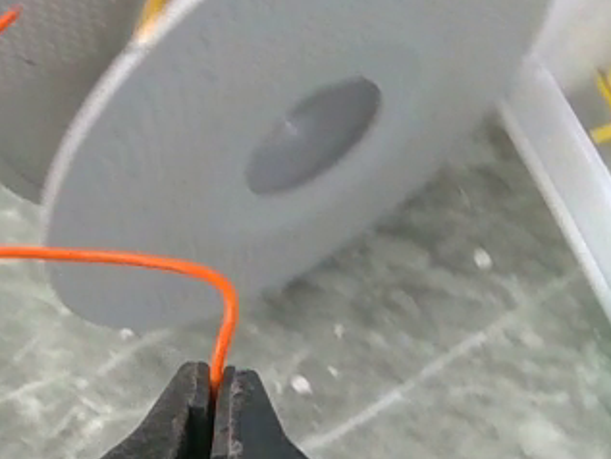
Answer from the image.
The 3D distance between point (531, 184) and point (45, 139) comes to 205 mm.
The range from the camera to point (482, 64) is 312 mm.
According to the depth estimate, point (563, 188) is 329 mm from the camera.
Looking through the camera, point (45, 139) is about 293 mm away.
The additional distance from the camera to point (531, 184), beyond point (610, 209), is 55 mm.
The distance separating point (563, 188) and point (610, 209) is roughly 20 mm.
